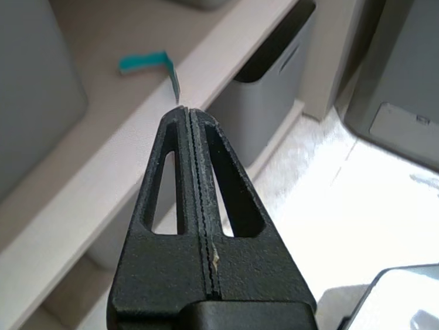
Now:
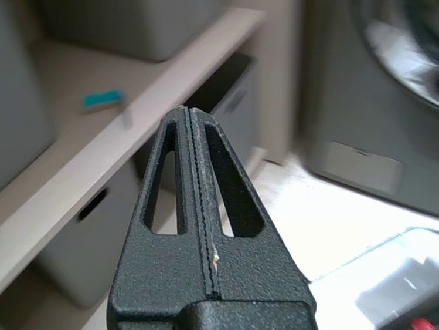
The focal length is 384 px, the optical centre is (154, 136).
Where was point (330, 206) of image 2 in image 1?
[371, 172]
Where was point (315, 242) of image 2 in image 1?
[353, 210]
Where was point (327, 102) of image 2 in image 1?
[394, 61]
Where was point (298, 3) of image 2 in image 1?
out of view
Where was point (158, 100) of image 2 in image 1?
[210, 63]
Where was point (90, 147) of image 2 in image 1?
[130, 122]
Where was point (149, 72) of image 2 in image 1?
[198, 23]
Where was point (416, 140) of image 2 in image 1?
out of view
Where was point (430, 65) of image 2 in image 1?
out of view
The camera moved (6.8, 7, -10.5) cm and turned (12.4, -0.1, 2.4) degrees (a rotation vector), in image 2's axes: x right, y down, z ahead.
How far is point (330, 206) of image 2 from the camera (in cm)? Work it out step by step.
In image 1: (371, 172)
Lens distortion: small
Without the rotation = (371, 172) rotated by (-12.4, 0.1, -2.4) degrees = (384, 249)
Disparity in x = 384 - 330 = 54 px
Pixels from centre = 384 - 154 = 230 px
Depth = (focal length * move right - pixels from centre * move ahead) / disparity = (384 * 6.8 - 230 * (-10.5)) / 54 = (2611.2 - (-2415)) / 54 = 5026.2 / 54 = 93.1 cm
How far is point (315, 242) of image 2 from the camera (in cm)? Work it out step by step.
In image 1: (353, 210)
Lens distortion: small
Without the rotation = (353, 210) rotated by (-12.4, 0.1, -2.4) degrees = (372, 292)
Disparity in x = 372 - 315 = 57 px
Pixels from centre = 372 - 154 = 218 px
Depth = (focal length * move right - pixels from centre * move ahead) / disparity = (384 * 6.8 - 218 * (-10.5)) / 57 = (2611.2 - (-2289)) / 57 = 4900.2 / 57 = 86.0 cm
